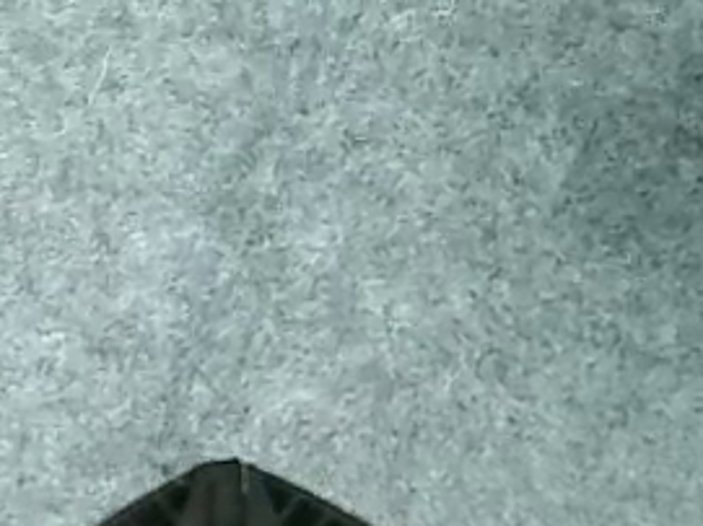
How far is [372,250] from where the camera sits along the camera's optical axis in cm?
21.8

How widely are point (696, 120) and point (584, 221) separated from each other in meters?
0.026

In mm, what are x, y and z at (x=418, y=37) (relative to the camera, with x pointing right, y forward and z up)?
(12, 211, 40)

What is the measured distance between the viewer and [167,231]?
221 millimetres

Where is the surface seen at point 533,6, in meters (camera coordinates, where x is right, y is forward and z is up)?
(0.032, 0.209, 0.045)

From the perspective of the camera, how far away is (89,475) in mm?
231

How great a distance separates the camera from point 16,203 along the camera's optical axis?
8.77 inches

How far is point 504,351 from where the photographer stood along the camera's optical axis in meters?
0.218

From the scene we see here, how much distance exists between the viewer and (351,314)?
220 millimetres

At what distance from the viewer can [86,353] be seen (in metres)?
0.227

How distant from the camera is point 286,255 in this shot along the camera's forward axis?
0.220 meters

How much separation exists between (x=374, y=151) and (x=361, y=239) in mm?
16

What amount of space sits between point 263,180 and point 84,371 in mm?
52

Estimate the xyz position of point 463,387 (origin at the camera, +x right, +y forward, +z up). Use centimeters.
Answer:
(2.1, 21.9, -2.3)

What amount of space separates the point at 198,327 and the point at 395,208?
1.75 inches

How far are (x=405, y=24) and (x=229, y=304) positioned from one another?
61 mm

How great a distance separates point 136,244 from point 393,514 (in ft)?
0.234

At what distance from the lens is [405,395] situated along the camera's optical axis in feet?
0.723
